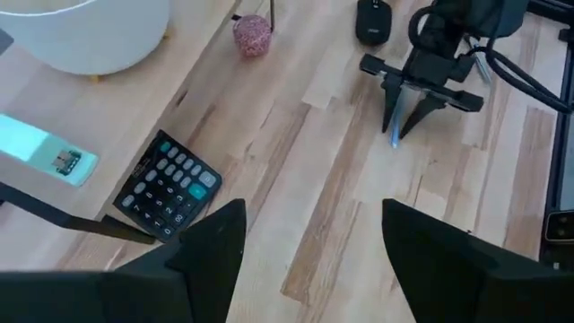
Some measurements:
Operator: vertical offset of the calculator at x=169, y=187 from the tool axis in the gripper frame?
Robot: It's 11.6 cm down in the gripper's frame.
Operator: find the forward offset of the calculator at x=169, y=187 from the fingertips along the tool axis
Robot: The calculator at x=169, y=187: 27.7 cm.
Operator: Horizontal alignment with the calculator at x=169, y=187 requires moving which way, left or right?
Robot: Easy: left.
